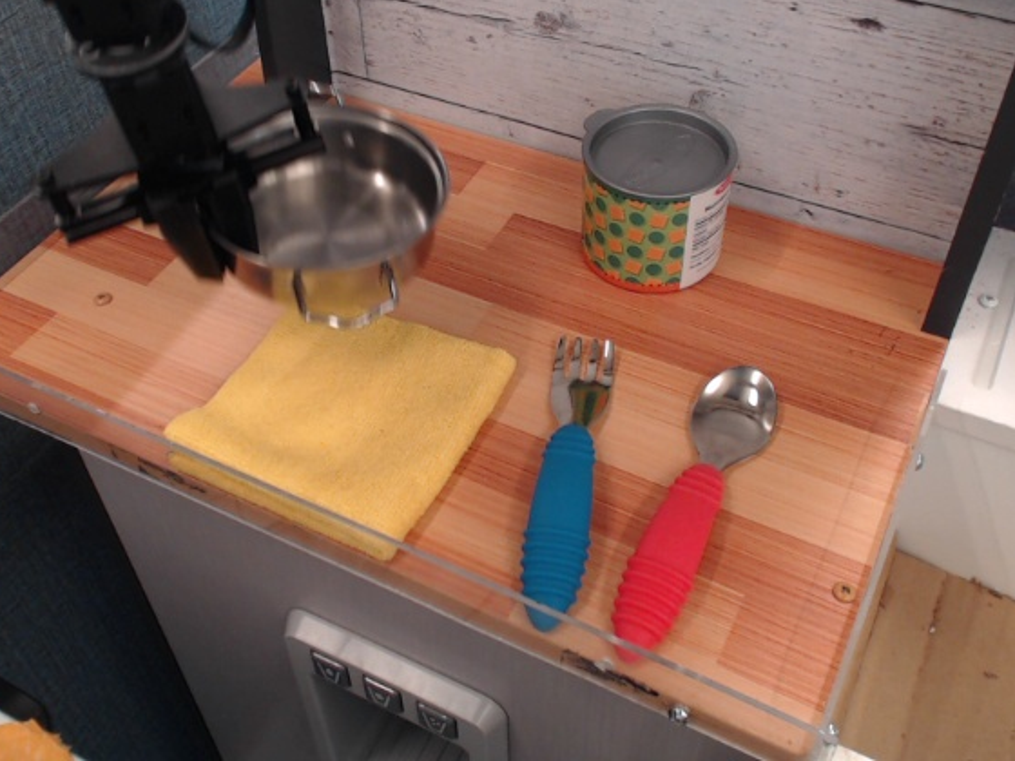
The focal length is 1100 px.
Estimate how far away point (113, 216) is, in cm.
40.5
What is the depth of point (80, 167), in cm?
39.0
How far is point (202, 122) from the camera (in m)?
0.384
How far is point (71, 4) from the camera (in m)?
0.339
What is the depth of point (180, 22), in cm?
36.0
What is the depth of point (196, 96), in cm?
37.6
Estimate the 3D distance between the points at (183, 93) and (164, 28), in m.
0.026
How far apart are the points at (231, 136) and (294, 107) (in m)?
0.027
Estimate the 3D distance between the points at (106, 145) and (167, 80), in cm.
4.5
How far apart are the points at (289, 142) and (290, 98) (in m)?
0.020
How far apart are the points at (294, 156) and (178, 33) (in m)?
0.075
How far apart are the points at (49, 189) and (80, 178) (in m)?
0.011
